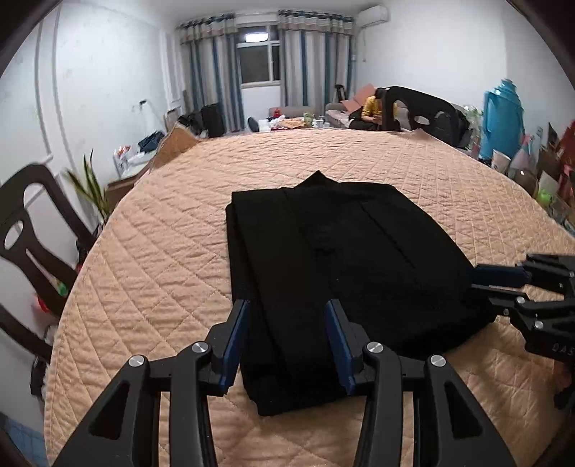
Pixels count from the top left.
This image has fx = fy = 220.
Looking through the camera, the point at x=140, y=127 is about 1.78 metres away.
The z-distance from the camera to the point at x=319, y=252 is 0.16 metres.
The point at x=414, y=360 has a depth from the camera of 0.07 metres.
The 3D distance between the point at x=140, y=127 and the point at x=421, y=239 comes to 2.66 metres.
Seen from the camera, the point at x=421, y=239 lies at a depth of 0.17 metres.
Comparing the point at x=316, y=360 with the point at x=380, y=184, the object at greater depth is the point at x=380, y=184.
